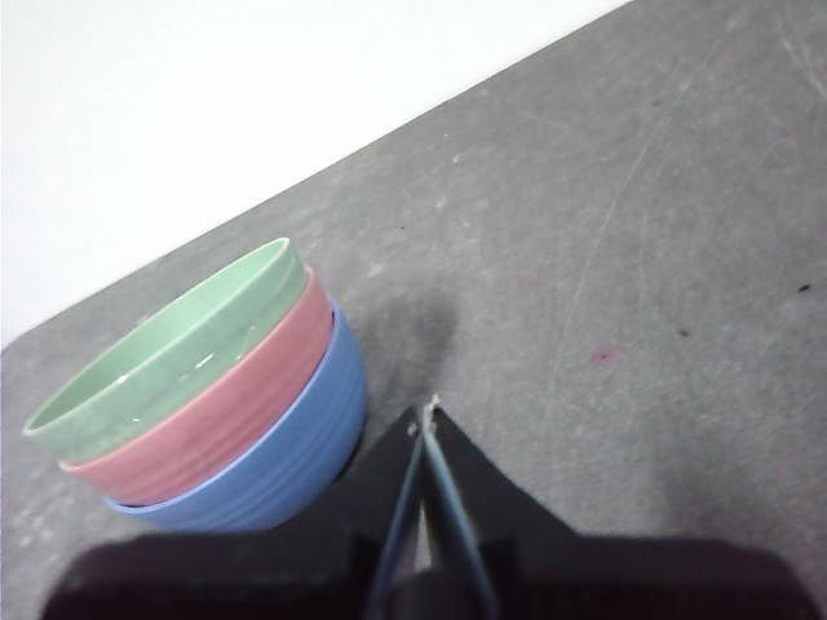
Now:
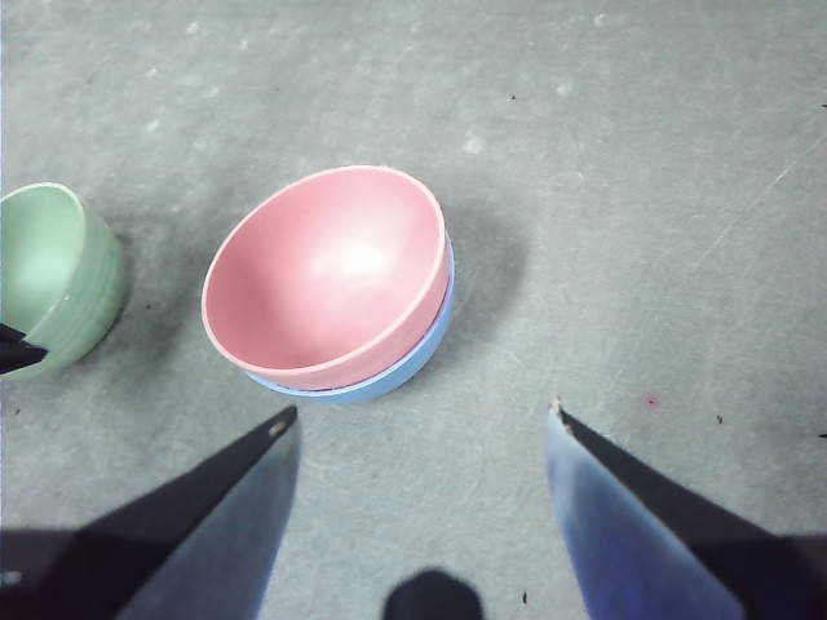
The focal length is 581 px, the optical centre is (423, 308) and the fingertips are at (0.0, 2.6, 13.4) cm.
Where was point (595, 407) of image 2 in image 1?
[548, 391]
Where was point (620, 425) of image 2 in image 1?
[580, 392]
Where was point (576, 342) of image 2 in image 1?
[509, 349]
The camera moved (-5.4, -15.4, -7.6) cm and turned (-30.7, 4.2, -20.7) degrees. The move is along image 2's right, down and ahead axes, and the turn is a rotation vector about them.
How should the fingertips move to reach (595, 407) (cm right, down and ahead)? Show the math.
Same point in image 1: (548, 391)
Lens distortion: small
Corrected for the turn = (548, 391) rotated by (30.7, -4.2, 20.7) degrees = (529, 109)
Shift in y = 109 - 407 = -298 px
Pixels from centre = 109 - 308 = -199 px
Depth = (focal length · move down - pixels from centre · move ahead) / shift = (581 · (-15.4) - (-199) · (-7.6)) / (-298) = (-8947.4 - 1512.4) / (-298) = -10459.8 / (-298) = 35.1 cm
Right of the camera = (x - centre x) · depth / focal length = (595 - 423) · 35.1 / 581 = 10.4 cm
Down from the camera = (y - centre y) · depth / focal length = (407 - 308) · 35.1 / 581 = 6.0 cm
From the fingertips = (right, down, depth) - fingertips = (10.4, 6.0, 35.1) - (0.0, 2.6, 13.4) = (10.4, 3.4, 21.7) cm
Would the fingertips close on that exact spot? no
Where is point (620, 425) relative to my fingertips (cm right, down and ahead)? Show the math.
Same point in image 1: (580, 392)
Lens distortion: small
Corrected for the turn = (580, 392) rotated by (30.7, -4.2, 20.7) degrees = (558, 123)
Shift in y = 123 - 425 = -302 px
Pixels from centre = 123 - 308 = -185 px
Depth = (focal length · move down - pixels from centre · move ahead) / shift = (581 · (-15.4) - (-185) · (-7.6)) / (-302) = (-8947.4 - 1406) / (-302) = -10353.4 / (-302) = 34.3 cm
Right of the camera = (x - centre x) · depth / focal length = (620 - 423) · 34.3 / 581 = 11.6 cm
Down from the camera = (y - centre y) · depth / focal length = (425 - 308) · 34.3 / 581 = 6.9 cm
From the fingertips = (right, down, depth) - fingertips = (11.6, 6.9, 34.3) - (0.0, 2.6, 13.4) = (11.6, 4.3, 20.9) cm
Would the fingertips close on that exact spot? no
